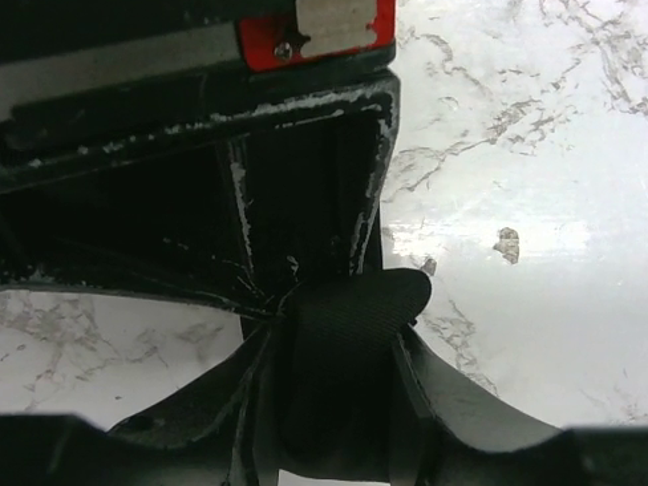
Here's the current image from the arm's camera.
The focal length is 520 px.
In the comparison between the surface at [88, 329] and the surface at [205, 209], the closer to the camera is the surface at [205, 209].
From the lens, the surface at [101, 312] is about 15.3 cm away.
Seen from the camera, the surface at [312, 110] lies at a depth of 7.2 cm.
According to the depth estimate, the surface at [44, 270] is 8.1 cm from the camera.
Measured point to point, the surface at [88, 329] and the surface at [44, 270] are 8.1 cm apart.
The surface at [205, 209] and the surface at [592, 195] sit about 11.5 cm from each other.
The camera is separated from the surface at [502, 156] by 14.6 cm.
